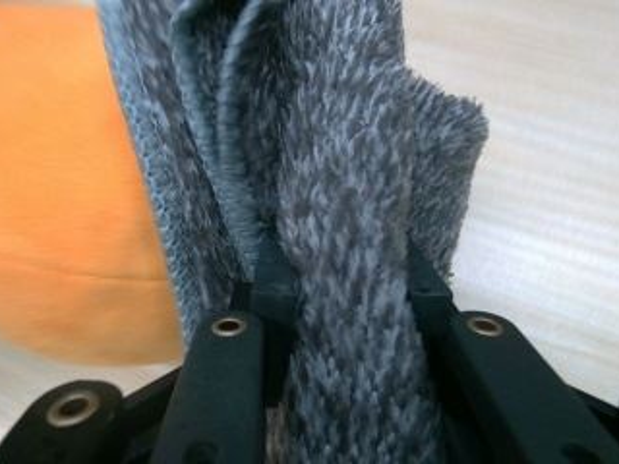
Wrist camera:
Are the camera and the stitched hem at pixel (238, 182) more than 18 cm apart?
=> No.
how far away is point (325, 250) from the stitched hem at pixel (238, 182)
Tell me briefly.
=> Straight line: 2.8 cm.
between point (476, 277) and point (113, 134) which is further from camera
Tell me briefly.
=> Probably point (476, 277).
